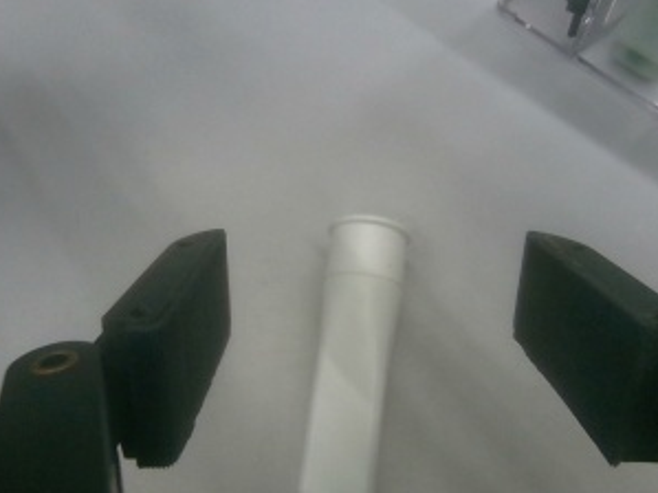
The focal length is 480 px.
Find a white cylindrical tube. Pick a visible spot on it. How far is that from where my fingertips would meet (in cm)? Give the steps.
Where the fingertips would meet: at (367, 257), depth ≈ 11.2 cm
White cylindrical tube: at (370, 238), depth ≈ 14.3 cm
Ahead = object depth - fingertip depth = 14.3 - 11.2 = 3.1 cm
Right of the fingertips ≈ 0.3 cm
Down from the fingertips ≈ -0.4 cm
Straight-line distance = √(ahead² + right² + down²) = √(3.1² + 0.3² + (-0.4)²) = 3.1 cm
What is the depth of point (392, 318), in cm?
13.7
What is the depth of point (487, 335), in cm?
15.0
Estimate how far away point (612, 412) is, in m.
0.070
